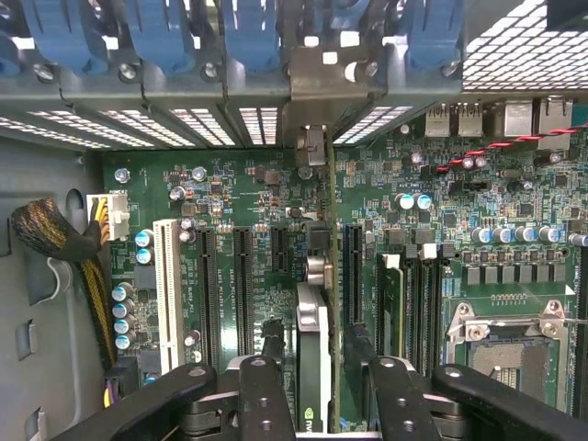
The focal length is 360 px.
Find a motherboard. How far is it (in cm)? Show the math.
Pixel: (464, 227)
Endpoints: (112, 277), (580, 264)
Span in the image = sqrt((580 - 112)**2 + (277 - 264)**2) = 468 px
Actual span ~ 27.5 cm
Distance = focal length * actual span / span in the image = 360 * 27.5 / 468 = 21.2 cm
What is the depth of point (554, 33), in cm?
10.9
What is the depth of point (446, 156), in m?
0.205
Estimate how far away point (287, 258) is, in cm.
20.3
